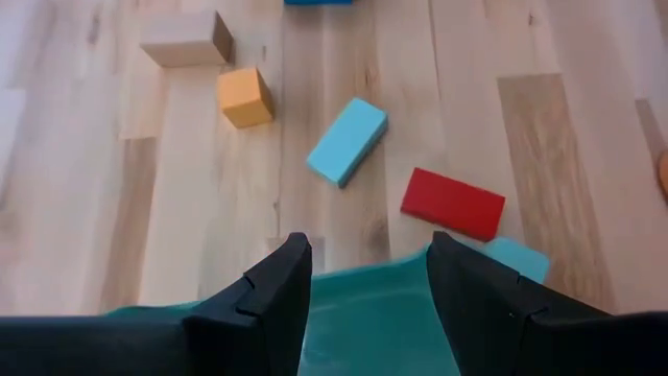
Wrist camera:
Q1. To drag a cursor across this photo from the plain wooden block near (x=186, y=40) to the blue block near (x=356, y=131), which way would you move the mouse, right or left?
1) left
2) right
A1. 2)

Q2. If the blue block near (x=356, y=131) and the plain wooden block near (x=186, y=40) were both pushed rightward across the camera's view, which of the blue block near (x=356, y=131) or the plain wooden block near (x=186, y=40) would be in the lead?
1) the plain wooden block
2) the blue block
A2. 2)

